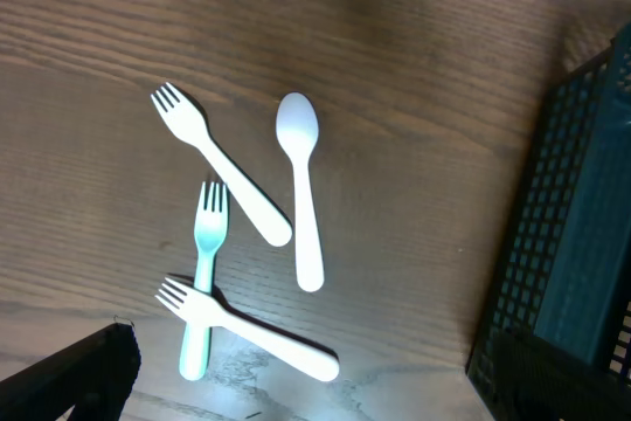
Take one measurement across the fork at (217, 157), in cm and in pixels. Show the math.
Physical size ≈ 16.0 cm
Opposite edges: (158, 90), (289, 239)
Size in the image = √((289 − 158)² + (239 − 90)²) = 198 px
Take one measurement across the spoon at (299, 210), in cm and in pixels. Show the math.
Physical size ≈ 15.9 cm
Opposite edges: (296, 92), (302, 289)
Size in the image = √((302 − 296)² + (289 − 92)²) = 197 px
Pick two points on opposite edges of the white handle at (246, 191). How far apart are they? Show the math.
Physical size ≈ 10.2 cm
Opposite edges: (209, 141), (285, 242)
Size in the image = √((285 − 209)² + (242 − 141)²) = 126 px
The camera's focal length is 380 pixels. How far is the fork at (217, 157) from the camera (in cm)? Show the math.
Depth = focal length × physical size / size in the image = 380 × 16.0 / 198 = 30.7 cm
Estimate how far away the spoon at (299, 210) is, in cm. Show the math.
Depth = focal length × physical size / size in the image = 380 × 15.9 / 197 = 30.7 cm
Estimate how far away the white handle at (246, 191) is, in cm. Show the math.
Depth = focal length × physical size / size in the image = 380 × 10.2 / 126 = 30.8 cm
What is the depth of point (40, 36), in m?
0.301
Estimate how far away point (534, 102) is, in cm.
31.7
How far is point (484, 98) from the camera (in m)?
0.316
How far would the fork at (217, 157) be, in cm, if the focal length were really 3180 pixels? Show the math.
Depth = focal length × physical size / size in the image = 3180 × 16.0 / 198 = 257.0 cm
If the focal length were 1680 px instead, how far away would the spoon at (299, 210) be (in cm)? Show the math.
Depth = focal length × physical size / size in the image = 1680 × 15.9 / 197 = 135.6 cm
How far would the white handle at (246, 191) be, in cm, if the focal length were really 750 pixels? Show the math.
Depth = focal length × physical size / size in the image = 750 × 10.2 / 126 = 60.7 cm
